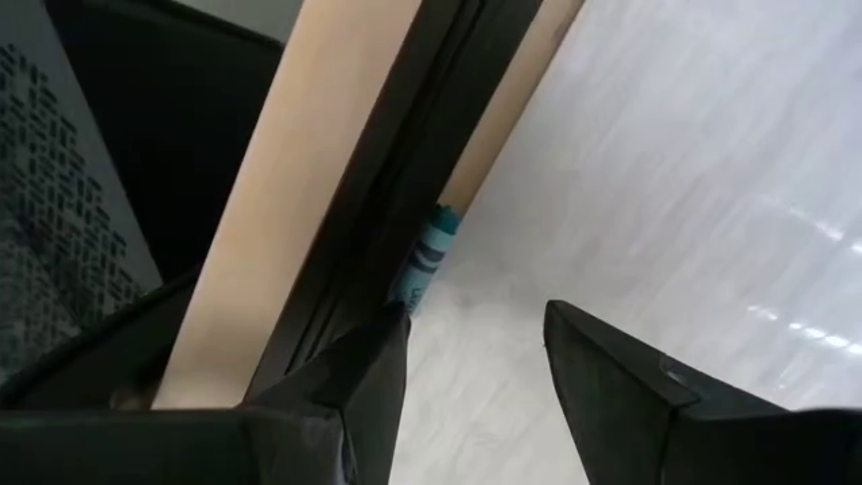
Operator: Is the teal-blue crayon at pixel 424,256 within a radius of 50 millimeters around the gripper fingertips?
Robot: yes
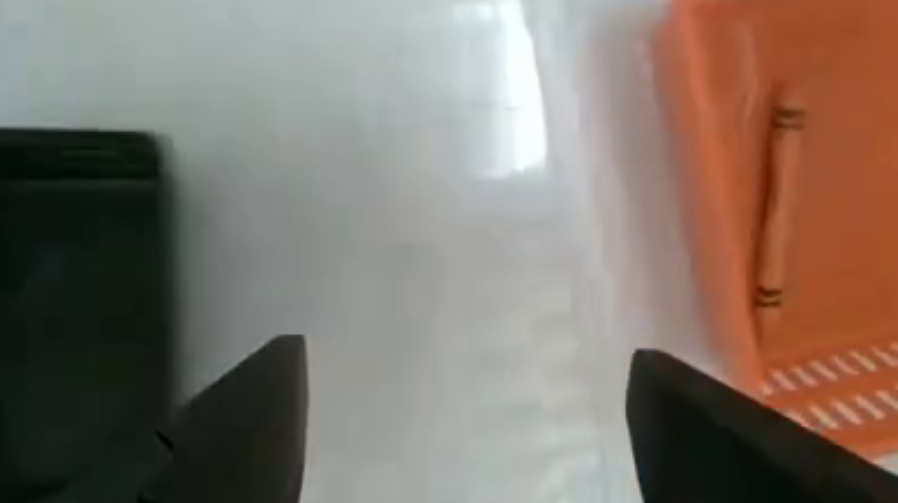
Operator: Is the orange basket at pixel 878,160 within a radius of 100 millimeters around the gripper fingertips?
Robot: no
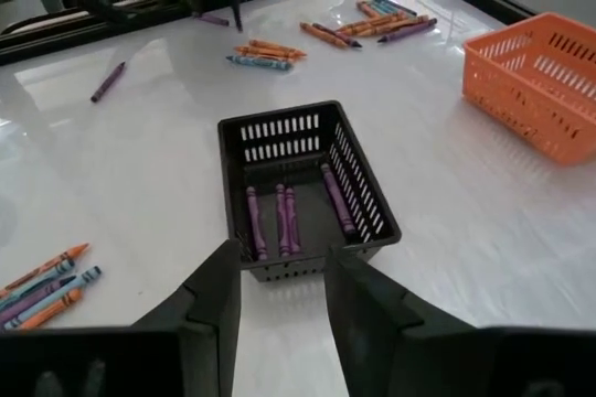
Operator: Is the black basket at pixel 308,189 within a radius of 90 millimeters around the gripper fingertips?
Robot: no
